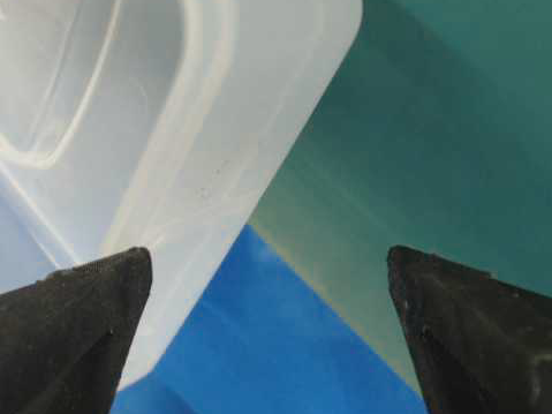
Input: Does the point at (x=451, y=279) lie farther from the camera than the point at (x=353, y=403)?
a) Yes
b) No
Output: b)
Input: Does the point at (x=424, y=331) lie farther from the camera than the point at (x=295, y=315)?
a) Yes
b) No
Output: b)
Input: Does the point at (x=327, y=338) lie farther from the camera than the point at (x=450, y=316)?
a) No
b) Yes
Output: b)
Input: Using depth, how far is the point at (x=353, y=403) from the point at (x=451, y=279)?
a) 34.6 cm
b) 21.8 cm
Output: b)
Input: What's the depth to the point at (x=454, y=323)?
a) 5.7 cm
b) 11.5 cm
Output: b)
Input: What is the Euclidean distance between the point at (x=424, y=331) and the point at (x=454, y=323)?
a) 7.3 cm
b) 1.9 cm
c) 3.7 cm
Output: b)
